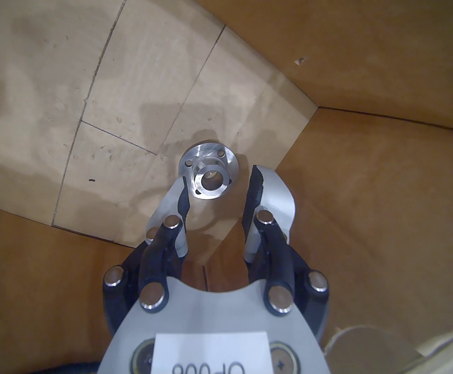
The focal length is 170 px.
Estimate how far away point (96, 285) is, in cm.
13.8
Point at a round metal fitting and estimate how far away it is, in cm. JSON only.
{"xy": [210, 166], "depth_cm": 15.3}
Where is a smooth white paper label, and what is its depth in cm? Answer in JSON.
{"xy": [244, 352], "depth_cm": 4.5}
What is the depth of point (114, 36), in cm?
10.7
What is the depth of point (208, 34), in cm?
11.8
